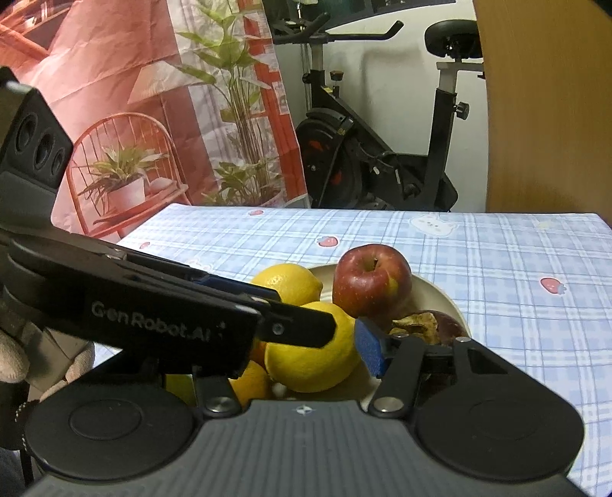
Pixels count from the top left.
**Can you tell how much farther the camera is from the point at (185,184) than from the apple @ (371,285)?**
about 76.2cm

**Determine whether the point at (131,223) is positioned at a distance of less than 67cm from the camera.**
no

**How far into the scene is the printed backdrop @ (153,115), counting from the camera?**
about 78.3cm

**Camera distance of the point at (349,323)?**
about 16.9cm

**Camera-to-point at (445,76) range?**
about 61.9cm

**what depth is the point at (193,97) at**
about 84.3cm

**Is the point at (79,110) more remote from the camera than the point at (501,95)?**
yes

